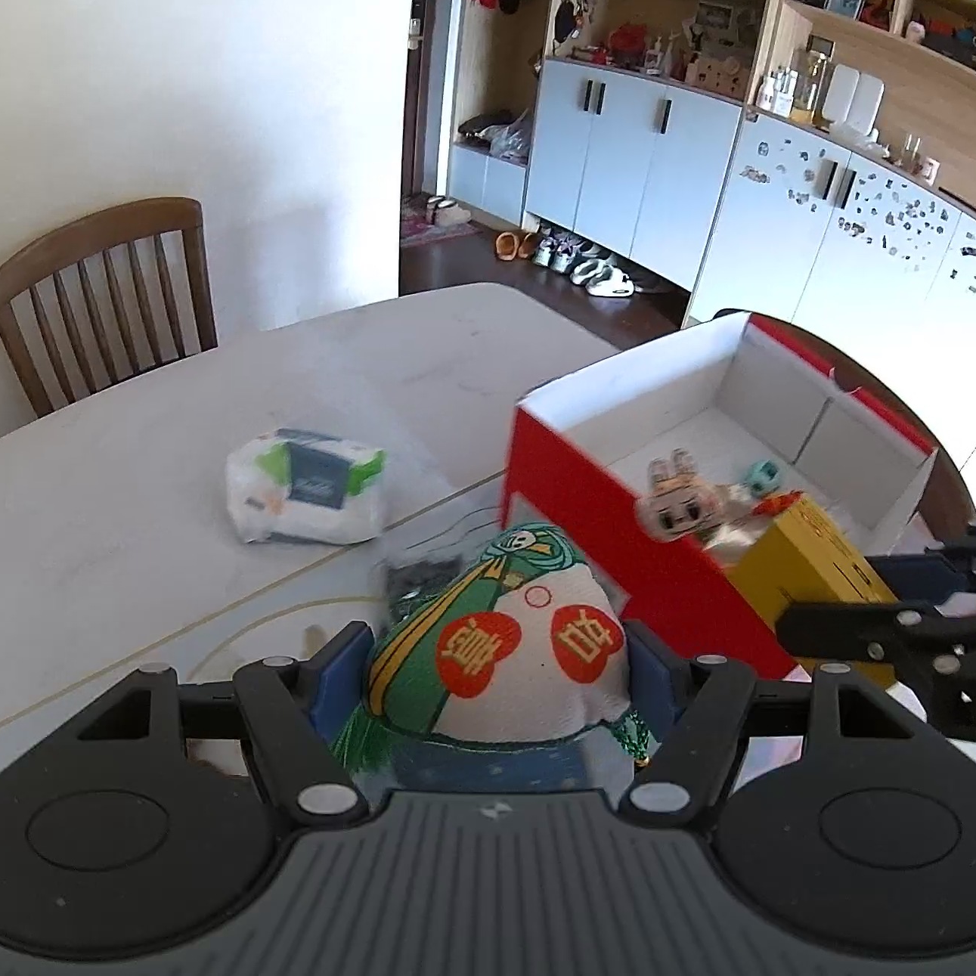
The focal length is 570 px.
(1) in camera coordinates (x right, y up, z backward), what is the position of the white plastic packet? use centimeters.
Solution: (-13.1, 0.9, -35.2)
